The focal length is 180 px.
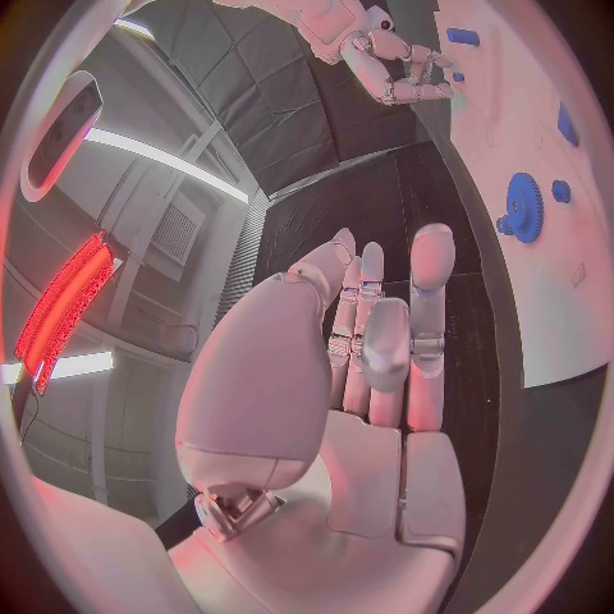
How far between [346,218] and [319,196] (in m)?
0.289

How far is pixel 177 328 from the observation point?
4.151ft

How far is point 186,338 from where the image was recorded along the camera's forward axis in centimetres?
131.0

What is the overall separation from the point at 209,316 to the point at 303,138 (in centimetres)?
135.8

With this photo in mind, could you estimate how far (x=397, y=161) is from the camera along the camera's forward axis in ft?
2.721

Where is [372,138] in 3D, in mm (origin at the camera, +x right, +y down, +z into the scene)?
(390, -851, 859)

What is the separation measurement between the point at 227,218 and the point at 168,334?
44.68 inches

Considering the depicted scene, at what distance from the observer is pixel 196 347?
1359 millimetres

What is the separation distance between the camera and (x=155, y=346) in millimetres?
1088

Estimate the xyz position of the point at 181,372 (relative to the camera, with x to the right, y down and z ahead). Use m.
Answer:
(-1.129, 0.451, 1.233)

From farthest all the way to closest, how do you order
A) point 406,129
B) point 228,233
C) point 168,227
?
point 228,233 > point 168,227 > point 406,129

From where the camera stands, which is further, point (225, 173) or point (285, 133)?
point (225, 173)

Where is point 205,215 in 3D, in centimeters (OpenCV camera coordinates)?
(-108.6, -76.6, 151.3)

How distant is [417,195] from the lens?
2.362ft

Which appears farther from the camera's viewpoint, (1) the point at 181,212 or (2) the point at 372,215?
(1) the point at 181,212

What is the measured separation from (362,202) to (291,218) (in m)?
0.504

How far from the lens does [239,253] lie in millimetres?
1360

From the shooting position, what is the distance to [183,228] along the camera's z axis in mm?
1317

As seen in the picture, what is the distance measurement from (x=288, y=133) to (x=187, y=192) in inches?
46.81

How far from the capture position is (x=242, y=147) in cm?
98.4

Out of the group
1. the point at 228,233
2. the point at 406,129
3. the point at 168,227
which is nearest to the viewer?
the point at 406,129

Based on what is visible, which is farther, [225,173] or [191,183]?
[225,173]

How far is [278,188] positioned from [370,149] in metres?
0.740
